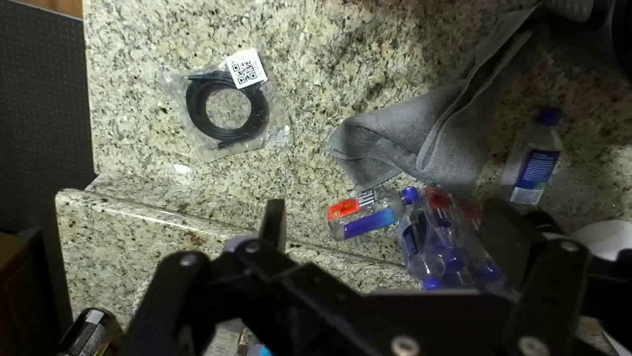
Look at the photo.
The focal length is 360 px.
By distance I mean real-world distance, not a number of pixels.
The direct distance between the spot at pixel (229, 268) and the spot at pixel (117, 201) works out to sixty-one centimetres.
The segment joining the spot at pixel (497, 218) and the spot at pixel (373, 47) has a length of forty-seven centimetres.
Relative to the camera, the spot at pixel (497, 218) sits at a depth of fifteen centimetres.
The range from the camera to the spot at pixel (587, 44) is forty-three centimetres.
The Euclidean distance from the spot at pixel (607, 55) to the spot at pixel (587, 44) measures five centimetres.
